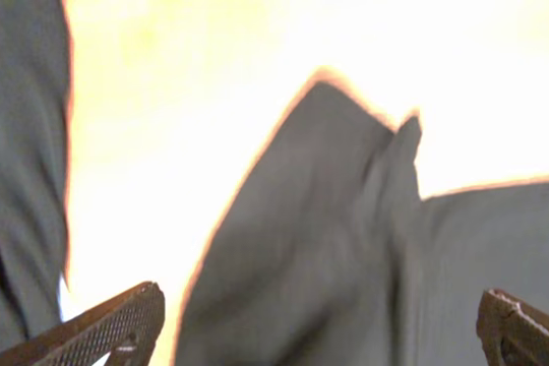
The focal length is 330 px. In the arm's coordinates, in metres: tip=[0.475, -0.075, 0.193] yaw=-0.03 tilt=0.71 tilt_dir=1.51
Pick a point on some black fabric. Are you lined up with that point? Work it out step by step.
Black fabric: pixel (32, 26)
Where the gripper would land if it went straight down: (315, 278)
Gap right in the image ≈ -0.281 m
Gap up in the image ≈ 0.236 m
Image right, in the arm's axes = (cos(yaw), sin(yaw)) = (cos(-0.03), sin(-0.03)) = (1.000, -0.030)
Image up, in the arm's axes = (-sin(yaw), cos(yaw)) = (0.030, 1.000)
Move = gap right × image right + gap up × image up = -0.281 × (1.000, -0.030) + 0.236 × (0.030, 1.000) = (-0.274, 0.244) m
Target = tip + move = (0.475, -0.075) + (-0.274, 0.244) = (0.201, 0.169) m
Length of the move = √((-0.274)² + 0.244²) = 0.367 m
Lined up (within 0.02 m)? 0.367 ≥ 0.02, so no
